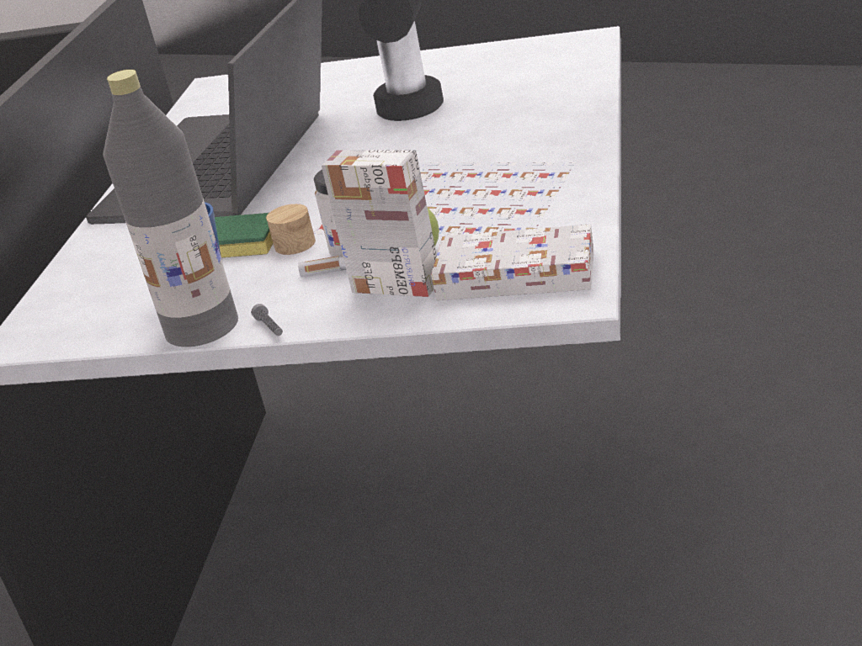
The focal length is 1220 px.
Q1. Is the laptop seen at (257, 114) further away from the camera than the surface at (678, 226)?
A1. No.

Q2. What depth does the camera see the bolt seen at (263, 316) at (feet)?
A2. Estimated at 5 feet.

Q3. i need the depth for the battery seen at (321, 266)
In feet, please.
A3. 5 feet from the camera.

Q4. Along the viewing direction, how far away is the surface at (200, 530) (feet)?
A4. Approximately 7 feet.

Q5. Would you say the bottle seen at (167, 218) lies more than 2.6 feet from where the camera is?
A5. Yes.

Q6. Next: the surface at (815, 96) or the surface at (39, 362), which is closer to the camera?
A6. The surface at (39, 362) is closer to the camera.

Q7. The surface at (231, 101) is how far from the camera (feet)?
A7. The camera is 5 feet from the surface at (231, 101).

